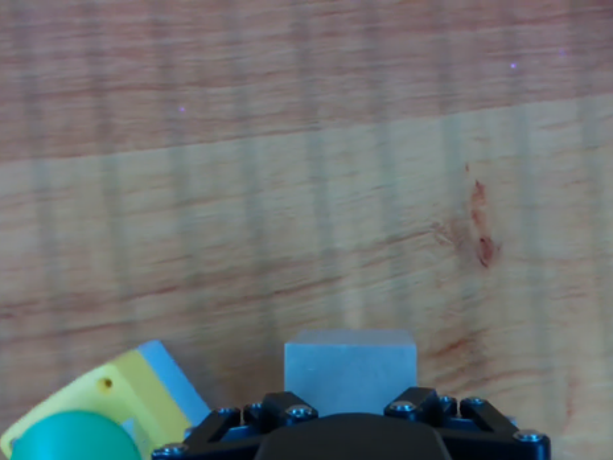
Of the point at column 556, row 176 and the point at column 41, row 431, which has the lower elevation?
the point at column 556, row 176
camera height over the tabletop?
about 351 millimeters
